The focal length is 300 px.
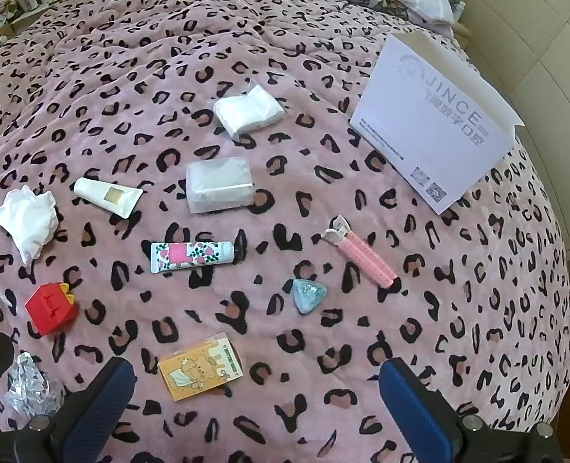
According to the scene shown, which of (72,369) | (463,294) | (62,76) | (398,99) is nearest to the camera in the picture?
(72,369)

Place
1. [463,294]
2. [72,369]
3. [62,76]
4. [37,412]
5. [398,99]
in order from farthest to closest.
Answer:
1. [62,76]
2. [463,294]
3. [398,99]
4. [72,369]
5. [37,412]

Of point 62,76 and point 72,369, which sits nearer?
point 72,369

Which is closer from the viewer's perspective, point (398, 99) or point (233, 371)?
point (233, 371)

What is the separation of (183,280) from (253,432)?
0.199 metres

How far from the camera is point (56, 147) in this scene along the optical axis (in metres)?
0.376

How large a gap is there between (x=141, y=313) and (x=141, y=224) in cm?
11.4

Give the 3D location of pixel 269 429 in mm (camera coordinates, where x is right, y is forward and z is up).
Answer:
(-13, 286, -224)

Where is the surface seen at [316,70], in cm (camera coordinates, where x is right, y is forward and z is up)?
(6.5, 50.7, 30.7)

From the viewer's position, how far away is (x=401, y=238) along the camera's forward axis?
39.5 cm

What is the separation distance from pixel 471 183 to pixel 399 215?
0.117m

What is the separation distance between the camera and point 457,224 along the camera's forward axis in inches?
16.53

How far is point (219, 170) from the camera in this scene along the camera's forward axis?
13.96 inches

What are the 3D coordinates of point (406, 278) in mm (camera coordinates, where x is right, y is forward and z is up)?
(167, 380, -59)

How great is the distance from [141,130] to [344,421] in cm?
49.5

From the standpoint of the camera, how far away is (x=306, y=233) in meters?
0.371

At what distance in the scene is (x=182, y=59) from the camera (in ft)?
1.563

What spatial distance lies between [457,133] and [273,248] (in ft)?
0.913

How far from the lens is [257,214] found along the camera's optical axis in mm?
373

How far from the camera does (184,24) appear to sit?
20.37 inches

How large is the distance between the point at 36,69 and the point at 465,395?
1.088 m

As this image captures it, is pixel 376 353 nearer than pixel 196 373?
No

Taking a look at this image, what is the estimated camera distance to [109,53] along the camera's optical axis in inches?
19.55
